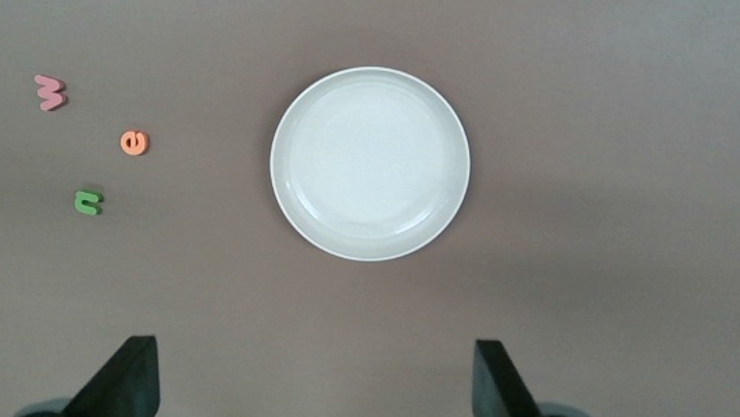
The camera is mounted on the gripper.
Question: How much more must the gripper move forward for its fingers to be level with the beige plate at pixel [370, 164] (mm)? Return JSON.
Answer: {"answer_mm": 394}

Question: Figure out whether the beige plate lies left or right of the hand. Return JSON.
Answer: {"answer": "right"}

